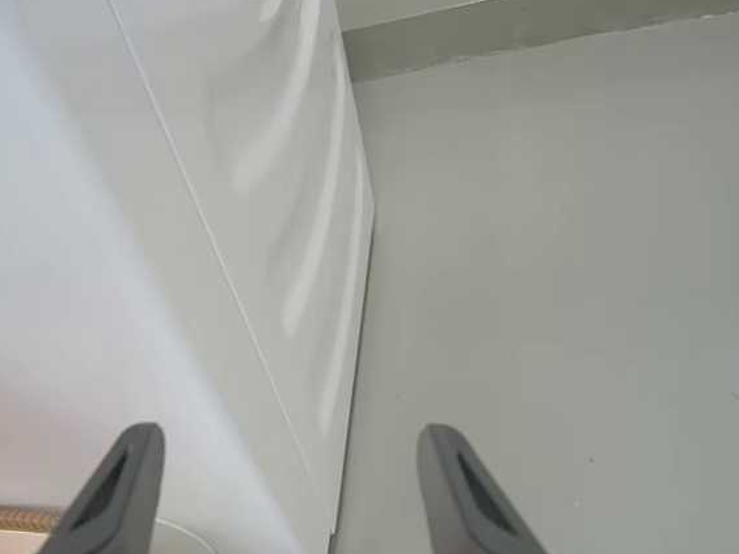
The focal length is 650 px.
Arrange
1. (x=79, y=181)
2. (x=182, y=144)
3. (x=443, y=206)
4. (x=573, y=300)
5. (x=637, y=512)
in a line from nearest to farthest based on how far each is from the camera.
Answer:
(x=79, y=181), (x=182, y=144), (x=637, y=512), (x=573, y=300), (x=443, y=206)

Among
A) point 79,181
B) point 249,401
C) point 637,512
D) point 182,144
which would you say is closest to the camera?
point 79,181

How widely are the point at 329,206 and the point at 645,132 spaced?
39.1 cm

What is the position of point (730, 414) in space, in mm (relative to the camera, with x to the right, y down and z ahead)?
(236, 92, 456)

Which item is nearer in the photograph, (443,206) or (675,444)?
(675,444)

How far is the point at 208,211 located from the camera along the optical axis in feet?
0.873

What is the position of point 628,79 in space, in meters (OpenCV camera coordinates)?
(0.286, -0.220, 0.797)

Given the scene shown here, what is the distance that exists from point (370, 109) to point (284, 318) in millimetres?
571

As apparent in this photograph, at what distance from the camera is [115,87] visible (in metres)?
0.203

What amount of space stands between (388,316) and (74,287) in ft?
1.286

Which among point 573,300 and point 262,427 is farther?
point 573,300

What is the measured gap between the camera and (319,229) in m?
0.448

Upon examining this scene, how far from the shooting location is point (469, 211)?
67.7 centimetres

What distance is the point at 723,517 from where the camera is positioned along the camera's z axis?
404 mm

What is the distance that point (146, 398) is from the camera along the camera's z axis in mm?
257

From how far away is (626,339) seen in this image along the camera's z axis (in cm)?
52.0

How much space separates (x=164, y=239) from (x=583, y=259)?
0.447 metres

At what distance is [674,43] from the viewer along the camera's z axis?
2.736 feet

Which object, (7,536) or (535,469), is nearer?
(7,536)

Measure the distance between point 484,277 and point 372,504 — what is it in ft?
0.796

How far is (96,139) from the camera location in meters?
0.189

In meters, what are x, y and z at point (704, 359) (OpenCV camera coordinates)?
(0.236, 0.060, 0.494)

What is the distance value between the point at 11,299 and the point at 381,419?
33.2 centimetres
